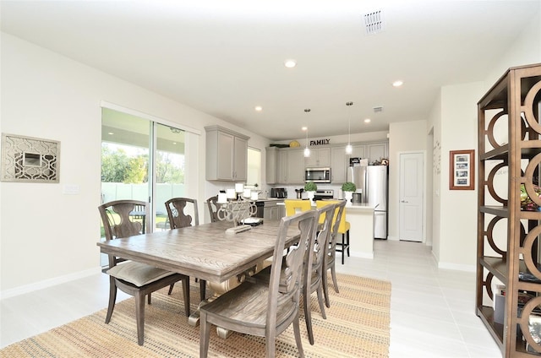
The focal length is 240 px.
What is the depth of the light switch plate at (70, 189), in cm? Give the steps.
Endpoints: (62, 189), (80, 189)
Physical size ≈ 21.0 cm
Size in the image = 80 - 62 = 18 px
Depth = focal length · physical size / size in the image = 240 · 21.0 / 18 = 280.0 cm
